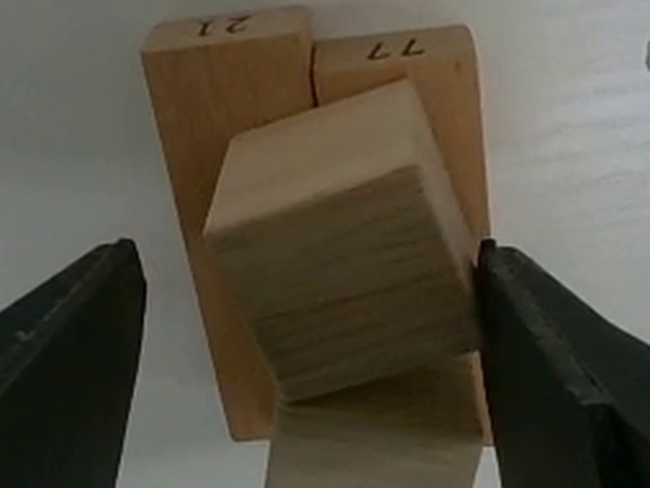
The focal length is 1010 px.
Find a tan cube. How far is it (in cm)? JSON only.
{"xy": [335, 235], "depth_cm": 12.8}
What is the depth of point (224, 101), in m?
0.152
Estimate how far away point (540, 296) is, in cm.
11.6
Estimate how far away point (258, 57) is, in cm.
14.9
